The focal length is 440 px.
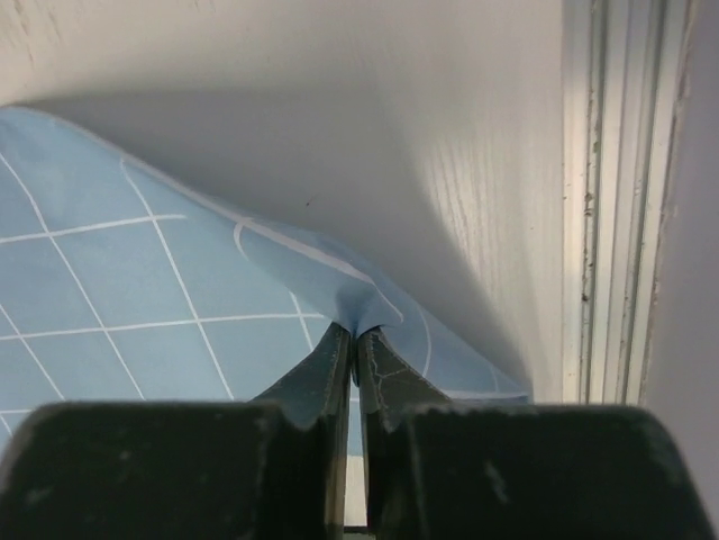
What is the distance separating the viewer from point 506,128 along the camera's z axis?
9.20 inches

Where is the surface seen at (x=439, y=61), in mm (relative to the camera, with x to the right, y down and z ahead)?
(41, -107, 222)

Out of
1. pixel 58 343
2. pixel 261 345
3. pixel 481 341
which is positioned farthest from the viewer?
pixel 58 343

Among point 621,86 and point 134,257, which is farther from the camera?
point 134,257

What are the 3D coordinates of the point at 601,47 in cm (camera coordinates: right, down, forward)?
(12.0, -11.1, 21.6)

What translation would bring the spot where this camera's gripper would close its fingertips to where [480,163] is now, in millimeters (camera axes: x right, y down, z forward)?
(69, -77, 94)

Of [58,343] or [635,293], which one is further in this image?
[58,343]

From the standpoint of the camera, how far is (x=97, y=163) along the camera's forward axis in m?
0.273

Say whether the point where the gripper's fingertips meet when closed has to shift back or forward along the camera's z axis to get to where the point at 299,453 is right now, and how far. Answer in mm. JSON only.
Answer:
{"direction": "back", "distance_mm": 103}

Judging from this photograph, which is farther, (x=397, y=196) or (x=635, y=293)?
(x=635, y=293)

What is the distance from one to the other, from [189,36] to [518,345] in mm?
275

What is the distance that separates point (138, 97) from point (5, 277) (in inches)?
7.58

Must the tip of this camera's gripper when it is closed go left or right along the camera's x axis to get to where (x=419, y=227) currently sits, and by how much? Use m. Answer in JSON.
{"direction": "right", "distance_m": 0.038}

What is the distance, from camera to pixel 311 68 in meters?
0.231

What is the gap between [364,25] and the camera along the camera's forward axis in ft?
0.717

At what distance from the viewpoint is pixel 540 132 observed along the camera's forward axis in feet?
0.763

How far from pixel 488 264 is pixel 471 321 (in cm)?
4.3

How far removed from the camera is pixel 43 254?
31.3 centimetres

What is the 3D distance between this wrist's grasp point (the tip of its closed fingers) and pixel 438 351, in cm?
16.8

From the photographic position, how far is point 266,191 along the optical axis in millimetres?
268

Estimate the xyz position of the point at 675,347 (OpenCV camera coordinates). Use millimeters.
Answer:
(223, 53, 306)

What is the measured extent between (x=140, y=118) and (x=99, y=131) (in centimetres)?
3.0

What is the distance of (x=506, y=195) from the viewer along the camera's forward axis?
0.251m

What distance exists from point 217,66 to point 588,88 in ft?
0.650

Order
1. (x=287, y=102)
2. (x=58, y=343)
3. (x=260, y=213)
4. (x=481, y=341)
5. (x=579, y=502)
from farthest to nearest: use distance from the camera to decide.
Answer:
(x=58, y=343), (x=481, y=341), (x=260, y=213), (x=287, y=102), (x=579, y=502)

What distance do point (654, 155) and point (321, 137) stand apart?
0.204 metres

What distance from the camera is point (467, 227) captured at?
0.863 ft
